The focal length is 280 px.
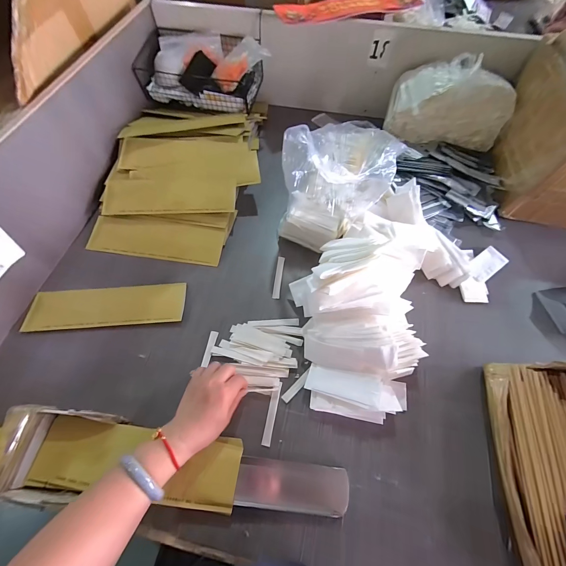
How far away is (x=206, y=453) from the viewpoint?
0.380m

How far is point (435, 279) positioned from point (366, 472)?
0.357 metres

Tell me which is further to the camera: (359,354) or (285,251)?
(285,251)

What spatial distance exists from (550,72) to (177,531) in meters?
0.971

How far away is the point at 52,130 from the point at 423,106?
736mm

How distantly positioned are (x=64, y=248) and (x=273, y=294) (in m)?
0.434

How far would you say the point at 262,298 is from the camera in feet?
1.709

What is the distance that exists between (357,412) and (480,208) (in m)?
0.507

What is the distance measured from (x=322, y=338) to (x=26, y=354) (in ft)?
1.627

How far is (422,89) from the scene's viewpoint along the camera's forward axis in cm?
61.1

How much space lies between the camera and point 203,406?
1.177ft

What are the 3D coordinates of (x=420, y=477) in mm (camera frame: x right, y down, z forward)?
(195, 274, 390)

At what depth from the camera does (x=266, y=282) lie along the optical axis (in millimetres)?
536

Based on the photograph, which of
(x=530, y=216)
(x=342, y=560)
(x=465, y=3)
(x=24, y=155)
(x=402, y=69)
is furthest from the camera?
(x=465, y=3)

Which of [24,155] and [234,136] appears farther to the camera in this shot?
[234,136]

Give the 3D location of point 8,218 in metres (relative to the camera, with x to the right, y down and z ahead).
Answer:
(-0.442, -0.104, 0.445)

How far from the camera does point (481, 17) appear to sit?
1030 mm

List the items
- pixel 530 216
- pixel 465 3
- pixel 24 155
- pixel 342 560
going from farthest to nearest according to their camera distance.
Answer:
pixel 465 3
pixel 530 216
pixel 24 155
pixel 342 560

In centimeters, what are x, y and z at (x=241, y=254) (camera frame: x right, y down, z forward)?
(-8.4, -5.8, 56.7)

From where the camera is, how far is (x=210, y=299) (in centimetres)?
51.6

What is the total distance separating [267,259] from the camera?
56.0 centimetres

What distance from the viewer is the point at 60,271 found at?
54.9cm

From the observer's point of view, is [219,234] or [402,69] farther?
[402,69]
